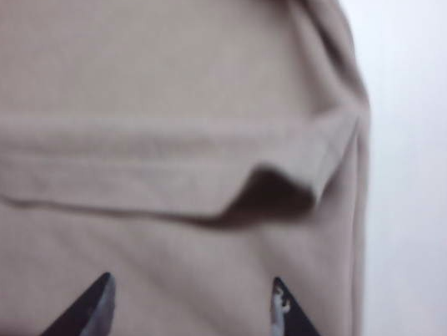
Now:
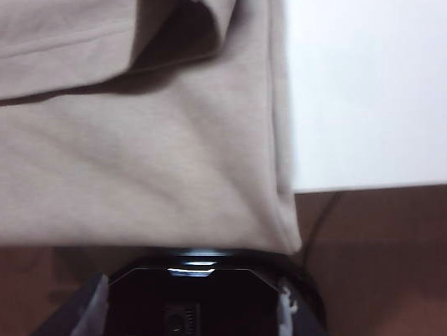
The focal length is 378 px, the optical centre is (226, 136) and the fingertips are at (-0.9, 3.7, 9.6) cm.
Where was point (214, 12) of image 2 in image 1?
[316, 197]
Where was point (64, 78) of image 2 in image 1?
[148, 203]
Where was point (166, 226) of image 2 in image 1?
out of view
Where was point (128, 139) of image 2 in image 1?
[201, 274]
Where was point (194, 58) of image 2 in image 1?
[280, 214]
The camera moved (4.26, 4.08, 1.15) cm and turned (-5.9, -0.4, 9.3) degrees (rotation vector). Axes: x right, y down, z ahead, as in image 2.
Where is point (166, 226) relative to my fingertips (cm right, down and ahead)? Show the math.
In image 1: out of view, so can't triangulate
Depth by eye: about 15.4 cm
Right of the camera = (x - centre x) * depth / focal length = (166 - 226) * 15.4 / 378 = -2.4 cm
Down from the camera = (y - centre y) * depth / focal length = (226 - 136) * 15.4 / 378 = 3.7 cm
Offset = (right, down, depth) - fingertips = (-2.4, 3.7, 15.4) - (-0.9, 3.7, 9.6) = (-1.5, 0.0, 5.8) cm
Between the fingers? no
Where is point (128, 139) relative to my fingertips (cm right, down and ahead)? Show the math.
In image 1: (201, 274)
Lens distortion: small
Corrected for the turn = (201, 274) rotated by (5.9, 0.4, -9.3) degrees = (223, 233)
Shift in x = 223 - 128 = 95 px
Pixels from centre = 223 - 226 = -3 px
Depth = (focal length * move right - pixels from centre * move ahead) / shift = (378 * 4.26 - (-3) * 1.15) / 95 = (1610.28 - (-3.45)) / 95 = 1613.73 / 95 = 17.0 cm
Right of the camera = (x - centre x) * depth / focal length = (128 - 226) * 17.0 / 378 = -4.4 cm
Down from the camera = (y - centre y) * depth / focal length = (139 - 136) * 17.0 / 378 = 0.1 cm
Offset = (right, down, depth) - fingertips = (-4.4, 0.1, 17.0) - (-0.9, 3.7, 9.6) = (-3.5, -3.6, 7.4) cm
Between the fingers? no
